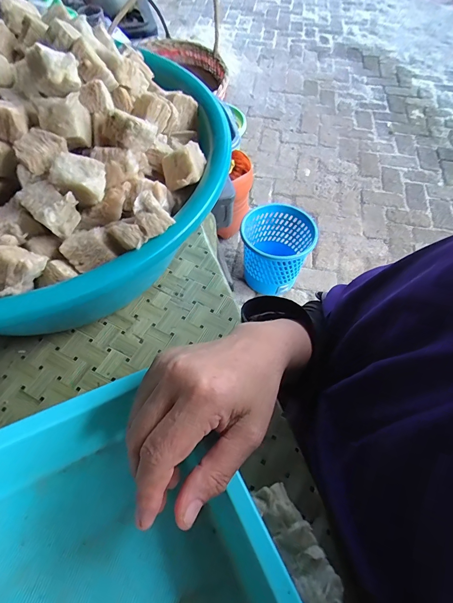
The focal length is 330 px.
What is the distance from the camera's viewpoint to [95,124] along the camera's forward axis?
24.4 cm

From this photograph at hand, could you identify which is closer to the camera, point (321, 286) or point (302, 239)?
point (302, 239)

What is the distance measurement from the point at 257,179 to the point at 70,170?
1.508 m

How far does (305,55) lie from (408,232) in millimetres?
1639

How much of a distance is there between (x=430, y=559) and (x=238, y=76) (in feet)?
7.937

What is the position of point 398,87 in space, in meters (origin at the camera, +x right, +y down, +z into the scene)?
(1.177, -1.464, 2.282)

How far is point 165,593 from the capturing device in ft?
0.670

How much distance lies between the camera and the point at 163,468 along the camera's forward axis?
171 mm

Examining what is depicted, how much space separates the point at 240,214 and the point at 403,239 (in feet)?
2.483

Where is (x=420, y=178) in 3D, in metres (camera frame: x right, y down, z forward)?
(1.022, -0.651, 1.756)

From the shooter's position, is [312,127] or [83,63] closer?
[83,63]

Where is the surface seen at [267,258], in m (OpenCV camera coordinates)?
(0.136, -0.144, 1.111)

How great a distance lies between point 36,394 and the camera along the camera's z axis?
28.3 centimetres

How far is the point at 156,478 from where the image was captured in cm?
17.1

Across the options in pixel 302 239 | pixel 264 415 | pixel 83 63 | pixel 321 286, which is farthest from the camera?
pixel 321 286

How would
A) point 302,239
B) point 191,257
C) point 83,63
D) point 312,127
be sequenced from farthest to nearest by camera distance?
point 312,127 → point 302,239 → point 191,257 → point 83,63

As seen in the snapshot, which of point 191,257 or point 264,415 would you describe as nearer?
point 264,415

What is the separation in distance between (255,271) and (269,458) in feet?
3.107

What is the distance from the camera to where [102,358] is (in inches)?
11.94

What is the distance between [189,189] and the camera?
10.40 inches

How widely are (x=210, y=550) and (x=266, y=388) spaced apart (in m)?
0.113

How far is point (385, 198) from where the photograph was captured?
1.642 metres

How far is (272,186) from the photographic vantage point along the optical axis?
1623mm
